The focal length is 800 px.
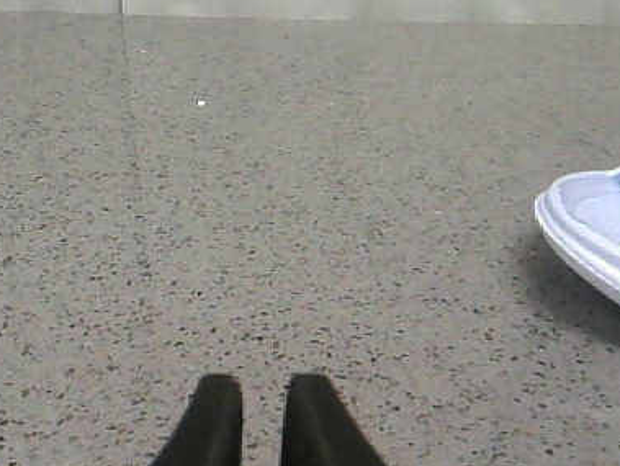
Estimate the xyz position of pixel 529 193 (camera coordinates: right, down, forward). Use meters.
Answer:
(0.095, -0.017, 0.357)

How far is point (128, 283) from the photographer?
282 mm

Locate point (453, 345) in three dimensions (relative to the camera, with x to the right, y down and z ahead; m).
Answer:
(0.045, 0.035, 0.259)

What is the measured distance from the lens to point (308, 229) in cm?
32.1

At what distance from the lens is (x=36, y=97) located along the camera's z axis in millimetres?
447

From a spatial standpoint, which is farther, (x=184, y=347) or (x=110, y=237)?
(x=110, y=237)

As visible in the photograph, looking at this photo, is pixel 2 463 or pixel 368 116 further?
pixel 368 116

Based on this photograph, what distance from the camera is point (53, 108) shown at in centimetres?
43.0

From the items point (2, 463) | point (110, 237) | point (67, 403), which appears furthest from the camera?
point (110, 237)

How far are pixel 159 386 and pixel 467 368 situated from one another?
9.2 centimetres

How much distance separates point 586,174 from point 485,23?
0.335 m

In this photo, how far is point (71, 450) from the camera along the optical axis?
0.212 meters

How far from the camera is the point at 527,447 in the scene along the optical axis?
8.73 inches

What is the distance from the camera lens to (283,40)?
0.561 m

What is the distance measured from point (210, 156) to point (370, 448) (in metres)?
0.300

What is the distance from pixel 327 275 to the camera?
292mm

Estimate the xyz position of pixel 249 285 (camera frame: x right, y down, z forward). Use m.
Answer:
(-0.021, 0.018, 0.284)

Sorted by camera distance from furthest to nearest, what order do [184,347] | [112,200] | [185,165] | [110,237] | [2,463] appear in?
[185,165], [112,200], [110,237], [184,347], [2,463]

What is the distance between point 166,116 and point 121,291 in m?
0.169

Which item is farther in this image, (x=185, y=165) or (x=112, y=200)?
(x=185, y=165)

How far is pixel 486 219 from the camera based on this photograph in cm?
33.3

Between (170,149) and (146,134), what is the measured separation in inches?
0.86

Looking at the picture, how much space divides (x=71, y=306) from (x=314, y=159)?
152mm
